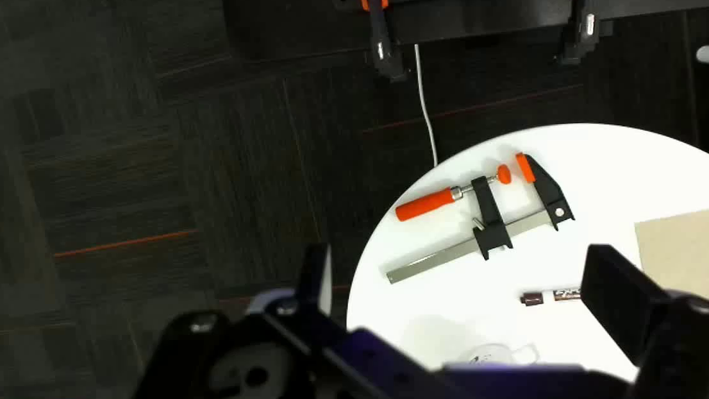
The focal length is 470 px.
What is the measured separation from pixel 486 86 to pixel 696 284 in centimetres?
79.3

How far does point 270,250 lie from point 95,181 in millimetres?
659

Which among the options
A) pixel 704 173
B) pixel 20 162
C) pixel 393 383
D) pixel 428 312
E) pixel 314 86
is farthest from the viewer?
pixel 20 162

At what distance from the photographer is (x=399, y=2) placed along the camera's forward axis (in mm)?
516

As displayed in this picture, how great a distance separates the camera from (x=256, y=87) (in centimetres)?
139.9

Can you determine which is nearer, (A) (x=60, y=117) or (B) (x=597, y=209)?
(B) (x=597, y=209)

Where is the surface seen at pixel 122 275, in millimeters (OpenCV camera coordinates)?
(-820, 269, 1681)

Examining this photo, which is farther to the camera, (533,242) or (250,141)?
(250,141)

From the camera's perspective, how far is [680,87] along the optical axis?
1138 millimetres

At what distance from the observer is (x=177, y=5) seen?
4.642 ft

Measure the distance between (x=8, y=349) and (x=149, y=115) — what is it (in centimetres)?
120.0

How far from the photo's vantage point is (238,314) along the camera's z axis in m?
1.586

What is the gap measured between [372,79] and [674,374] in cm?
128.1

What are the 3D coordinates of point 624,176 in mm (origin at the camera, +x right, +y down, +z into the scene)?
(328, -28, 563)

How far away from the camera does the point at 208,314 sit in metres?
0.110

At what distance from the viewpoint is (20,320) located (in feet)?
6.087

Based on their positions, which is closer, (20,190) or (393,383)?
(393,383)

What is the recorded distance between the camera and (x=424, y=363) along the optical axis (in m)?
0.667

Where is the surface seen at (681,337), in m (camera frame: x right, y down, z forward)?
(0.067, 0.028, 0.094)

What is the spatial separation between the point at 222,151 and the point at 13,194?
86.5 centimetres

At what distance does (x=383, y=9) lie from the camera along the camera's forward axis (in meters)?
0.487

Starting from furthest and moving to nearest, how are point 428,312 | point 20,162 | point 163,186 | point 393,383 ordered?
point 20,162 > point 163,186 > point 428,312 > point 393,383

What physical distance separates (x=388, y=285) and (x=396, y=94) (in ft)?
2.512
